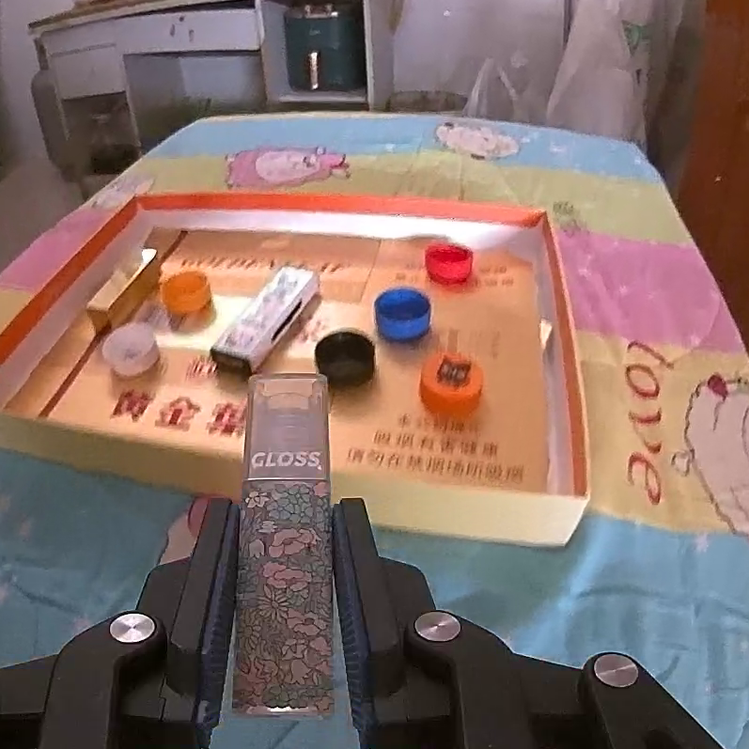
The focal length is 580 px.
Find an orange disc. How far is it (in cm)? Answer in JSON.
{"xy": [449, 377], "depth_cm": 26.1}
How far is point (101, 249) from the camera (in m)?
0.385
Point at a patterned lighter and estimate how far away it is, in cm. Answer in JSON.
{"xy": [282, 631], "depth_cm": 10.1}
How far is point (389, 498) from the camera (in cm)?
20.9
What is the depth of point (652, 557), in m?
0.193
